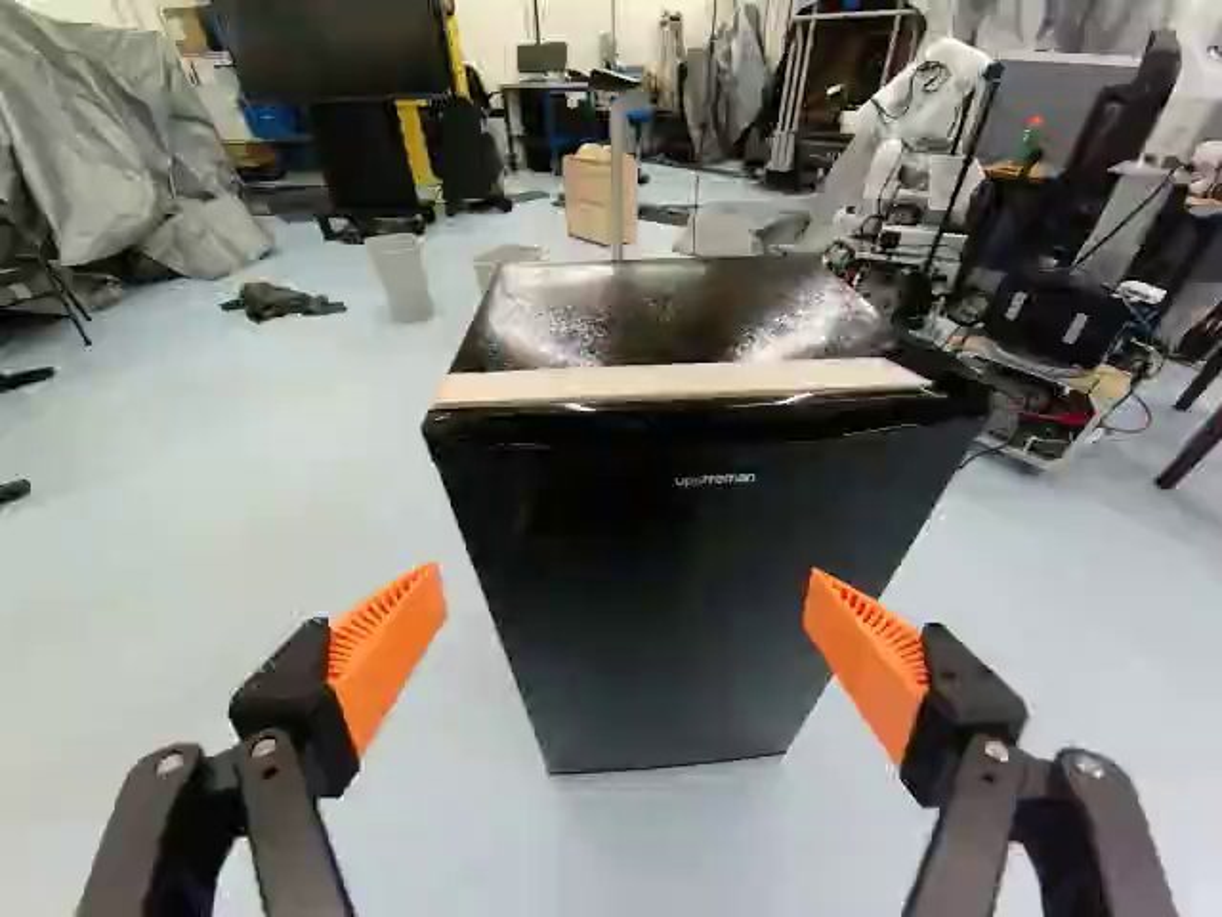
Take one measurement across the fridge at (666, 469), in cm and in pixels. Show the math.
Physical span ≈ 75.4 cm
Edge pixels: (523, 703), (796, 257)
Span in the image = sqrt((796 - 523)^2 + (703 - 257)^2) = 523 px
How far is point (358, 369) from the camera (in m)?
2.096
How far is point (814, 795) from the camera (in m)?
0.839
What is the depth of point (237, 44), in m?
2.960
